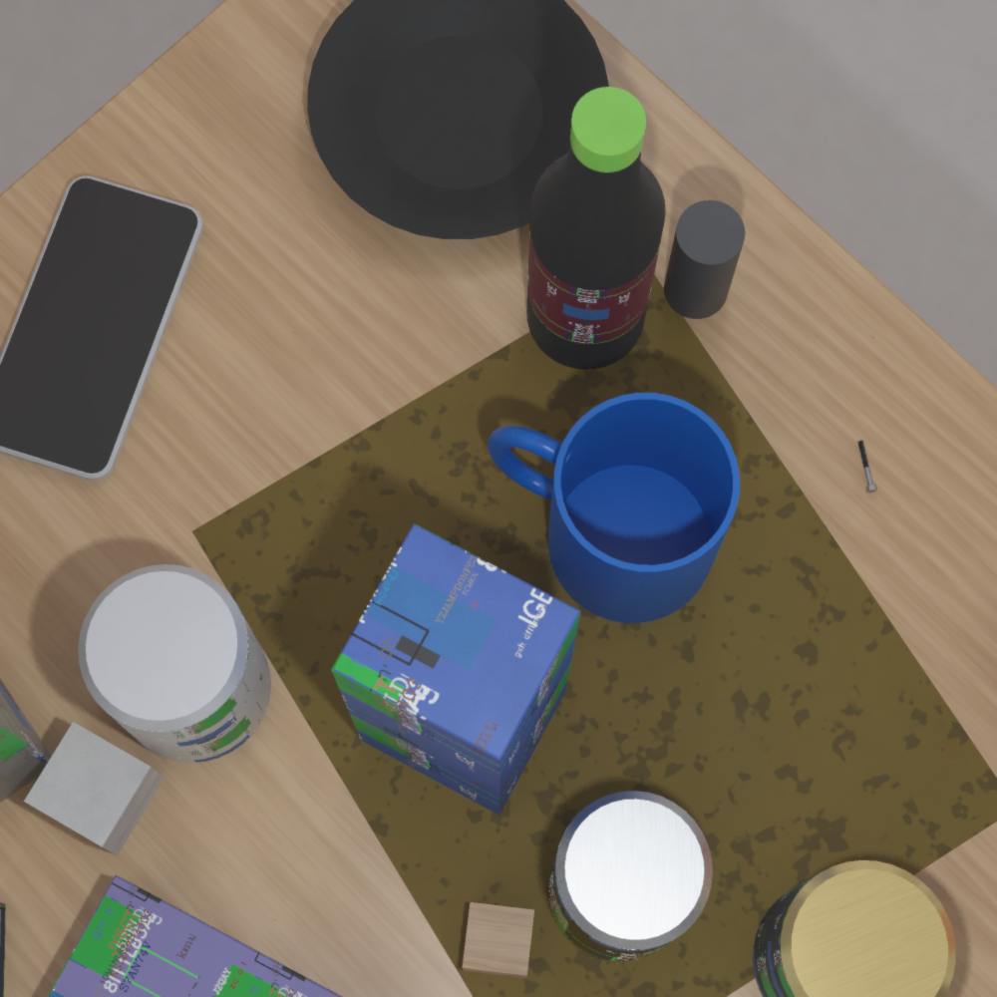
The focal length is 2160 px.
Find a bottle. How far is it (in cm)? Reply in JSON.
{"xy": [594, 236], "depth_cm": 93.4}
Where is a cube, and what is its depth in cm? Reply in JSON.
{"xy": [95, 789], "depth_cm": 99.1}
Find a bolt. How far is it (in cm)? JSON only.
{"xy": [866, 469], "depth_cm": 107.0}
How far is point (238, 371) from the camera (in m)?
1.086
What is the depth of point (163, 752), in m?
1.007
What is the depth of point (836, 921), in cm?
90.9
